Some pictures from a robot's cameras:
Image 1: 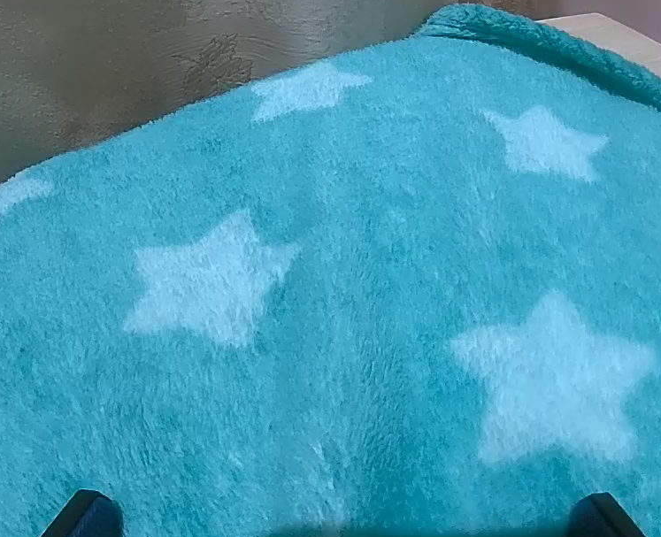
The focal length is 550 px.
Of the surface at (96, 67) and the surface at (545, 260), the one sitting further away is the surface at (96, 67).
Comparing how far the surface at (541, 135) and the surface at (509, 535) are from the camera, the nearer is the surface at (509, 535).
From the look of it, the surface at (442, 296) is 5.6 in from the camera.
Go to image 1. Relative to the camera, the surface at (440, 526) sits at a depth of 4.0 in.
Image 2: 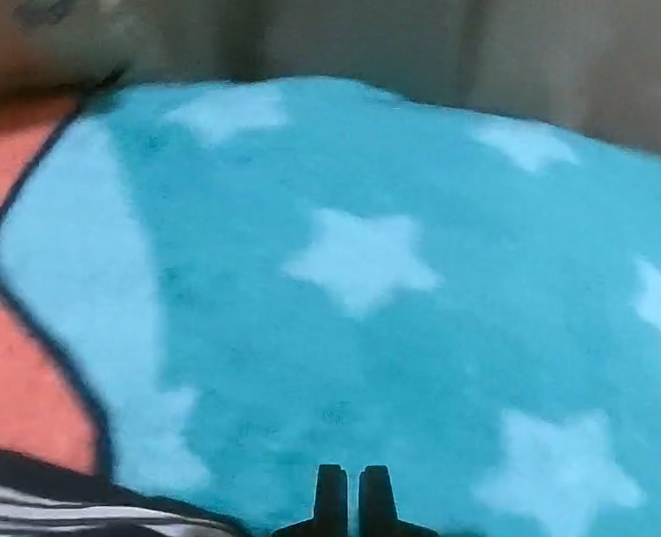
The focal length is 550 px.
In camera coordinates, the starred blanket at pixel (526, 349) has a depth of 7.6 in.
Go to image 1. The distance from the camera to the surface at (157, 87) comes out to 9.8 in.
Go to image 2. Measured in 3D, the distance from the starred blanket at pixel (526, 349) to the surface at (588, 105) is 7.1 in.
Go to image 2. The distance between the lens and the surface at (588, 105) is 11.4 in.
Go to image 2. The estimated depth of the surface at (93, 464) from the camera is 6.4 in.
